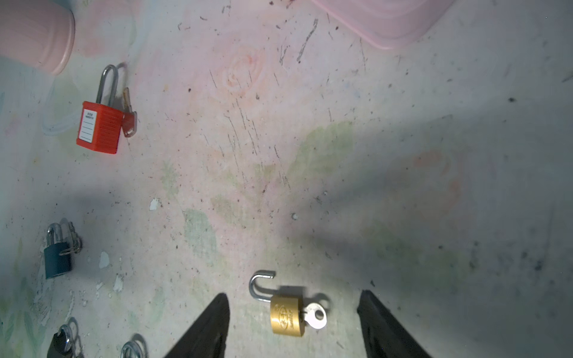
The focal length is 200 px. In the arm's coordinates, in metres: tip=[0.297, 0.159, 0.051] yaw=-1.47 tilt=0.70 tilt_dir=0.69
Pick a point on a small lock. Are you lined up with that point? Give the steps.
Small lock: at (289, 315)
Going straight down, the gripper lands at: (314, 277)
Offset right in the image ≈ -0.014 m
Offset up in the image ≈ -0.020 m
Image right, in the arm's axes = (cos(yaw), sin(yaw)) = (cos(-1.47), sin(-1.47)) = (0.101, -0.995)
Image up, in the arm's axes = (-sin(yaw), cos(yaw)) = (0.995, 0.101)
Move = offset right · image right + offset up · image up = -0.014 · (0.101, -0.995) + (-0.020) · (0.995, 0.101) = (-0.021, 0.012) m
Target = tip + move = (0.297, 0.159) + (-0.021, 0.012) = (0.276, 0.171) m
Length of the move = √((-0.021)² + 0.012²) = 0.024 m
Lined up (within 0.02 m)? 0.024 ≥ 0.02, so no
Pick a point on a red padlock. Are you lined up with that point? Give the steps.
Red padlock: at (102, 118)
Going straight down, the gripper lands at: (314, 277)
Offset right in the image ≈ -0.214 m
Offset up in the image ≈ 0.128 m
Image right, in the arm's axes = (cos(yaw), sin(yaw)) = (cos(-1.47), sin(-1.47)) = (0.101, -0.995)
Image up, in the arm's axes = (-sin(yaw), cos(yaw)) = (0.995, 0.101)
Move = offset right · image right + offset up · image up = -0.214 · (0.101, -0.995) + 0.128 · (0.995, 0.101) = (0.106, 0.226) m
Target = tip + move = (0.297, 0.159) + (0.106, 0.226) = (0.403, 0.385) m
Length of the move = √(0.106² + 0.226²) = 0.250 m
Lined up (within 0.02 m)? 0.250 ≥ 0.02, so no
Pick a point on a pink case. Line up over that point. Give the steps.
Pink case: at (391, 23)
Going straight down, the gripper lands at: (314, 277)
Offset right in the image ≈ 0.050 m
Offset up in the image ≈ 0.124 m
Image right, in the arm's axes = (cos(yaw), sin(yaw)) = (cos(-1.47), sin(-1.47)) = (0.101, -0.995)
Image up, in the arm's axes = (-sin(yaw), cos(yaw)) = (0.995, 0.101)
Move = offset right · image right + offset up · image up = 0.050 · (0.101, -0.995) + 0.124 · (0.995, 0.101) = (0.128, -0.037) m
Target = tip + move = (0.297, 0.159) + (0.128, -0.037) = (0.425, 0.122) m
Length of the move = √(0.128² + (-0.037)²) = 0.133 m
Lined up before moving (within 0.02 m)? 0.133 ≥ 0.02, so no
